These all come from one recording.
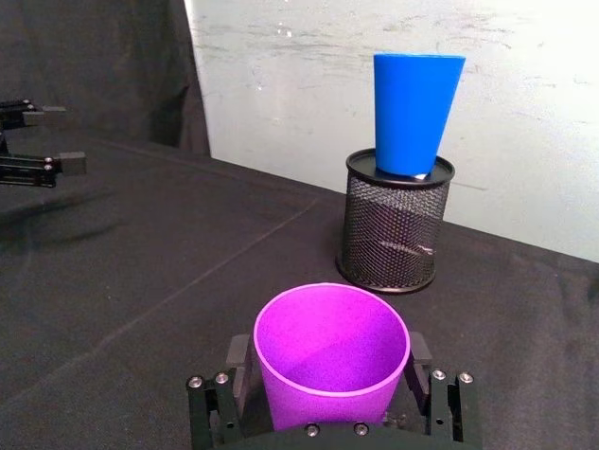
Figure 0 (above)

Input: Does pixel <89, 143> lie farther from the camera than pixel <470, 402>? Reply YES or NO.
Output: YES
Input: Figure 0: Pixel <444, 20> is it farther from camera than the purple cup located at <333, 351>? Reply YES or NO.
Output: YES
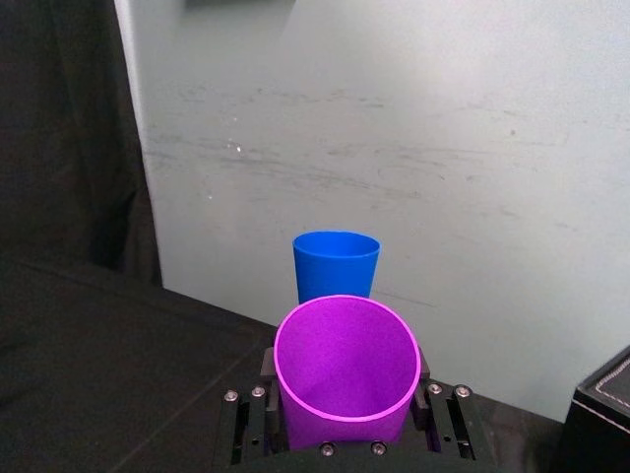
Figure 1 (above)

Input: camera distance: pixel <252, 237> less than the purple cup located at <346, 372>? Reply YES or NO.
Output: NO
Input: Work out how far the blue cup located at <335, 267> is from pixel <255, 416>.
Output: 138 millimeters
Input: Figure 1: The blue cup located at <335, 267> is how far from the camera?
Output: 258 millimeters
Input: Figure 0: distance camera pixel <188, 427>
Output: 200 millimeters
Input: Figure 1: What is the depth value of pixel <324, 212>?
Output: 745 millimeters
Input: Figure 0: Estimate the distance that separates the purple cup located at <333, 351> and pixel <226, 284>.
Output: 144 millimeters
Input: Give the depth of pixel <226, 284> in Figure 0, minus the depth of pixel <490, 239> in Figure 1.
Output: -289 millimeters
